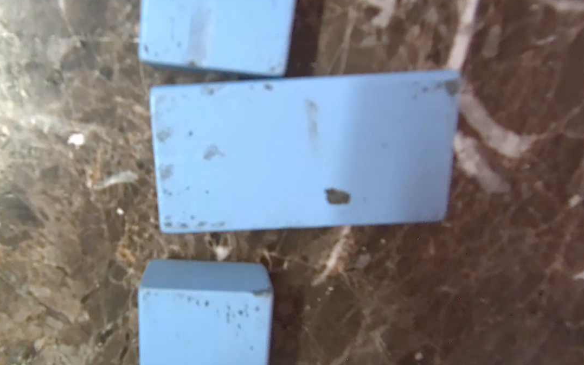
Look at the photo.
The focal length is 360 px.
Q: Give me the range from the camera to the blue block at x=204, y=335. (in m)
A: 0.077 meters.
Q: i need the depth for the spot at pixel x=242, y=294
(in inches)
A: 3.0 inches.
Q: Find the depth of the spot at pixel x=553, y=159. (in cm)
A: 10.6 centimeters.
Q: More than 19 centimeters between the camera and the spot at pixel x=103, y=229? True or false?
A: False.
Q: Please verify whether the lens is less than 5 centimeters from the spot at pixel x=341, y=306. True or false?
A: False.
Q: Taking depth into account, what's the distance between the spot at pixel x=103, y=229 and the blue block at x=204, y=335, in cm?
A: 3.5 centimeters.
